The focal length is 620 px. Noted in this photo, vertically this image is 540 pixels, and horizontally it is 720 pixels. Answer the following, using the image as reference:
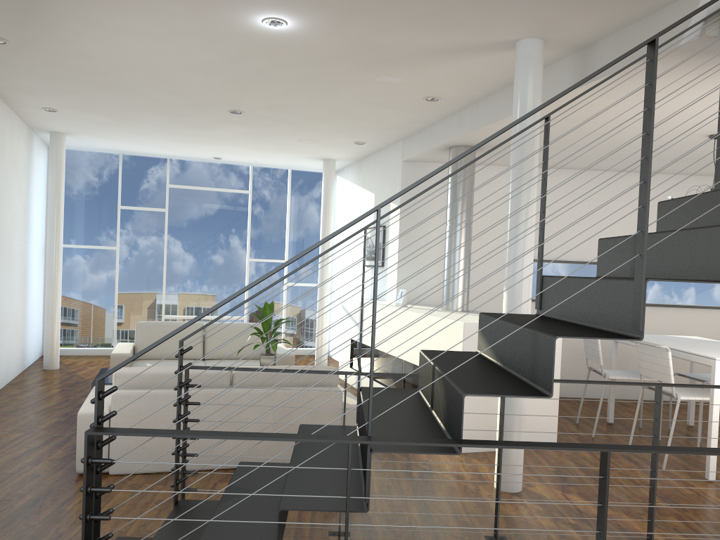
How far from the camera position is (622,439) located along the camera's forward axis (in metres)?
4.55

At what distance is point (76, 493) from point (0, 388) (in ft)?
9.25

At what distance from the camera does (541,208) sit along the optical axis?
2603mm

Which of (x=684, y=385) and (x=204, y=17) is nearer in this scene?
(x=684, y=385)

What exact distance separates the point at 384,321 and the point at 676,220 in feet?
10.2

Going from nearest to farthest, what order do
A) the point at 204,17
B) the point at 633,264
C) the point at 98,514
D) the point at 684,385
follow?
the point at 98,514
the point at 633,264
the point at 684,385
the point at 204,17

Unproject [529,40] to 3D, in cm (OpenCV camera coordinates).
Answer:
(89, -129, 326)

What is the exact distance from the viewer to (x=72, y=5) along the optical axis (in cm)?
309

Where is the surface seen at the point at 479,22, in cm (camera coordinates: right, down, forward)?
(59, -131, 309)

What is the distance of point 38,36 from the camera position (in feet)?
11.6

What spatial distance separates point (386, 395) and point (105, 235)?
19.6 feet

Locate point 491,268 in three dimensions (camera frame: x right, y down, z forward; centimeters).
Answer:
(126, -17, 599)

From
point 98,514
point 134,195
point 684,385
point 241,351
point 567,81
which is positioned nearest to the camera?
point 98,514

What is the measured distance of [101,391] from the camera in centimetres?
169

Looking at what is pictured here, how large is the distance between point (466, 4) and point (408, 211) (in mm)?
3112

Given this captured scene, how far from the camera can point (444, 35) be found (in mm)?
3279

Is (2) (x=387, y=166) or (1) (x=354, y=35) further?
(2) (x=387, y=166)

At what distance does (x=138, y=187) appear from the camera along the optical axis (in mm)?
7522

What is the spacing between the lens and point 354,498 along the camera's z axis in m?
1.79

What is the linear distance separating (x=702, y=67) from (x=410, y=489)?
2563 millimetres

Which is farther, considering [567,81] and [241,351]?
[241,351]

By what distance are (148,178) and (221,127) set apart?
7.32 ft

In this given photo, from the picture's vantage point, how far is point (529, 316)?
251 cm
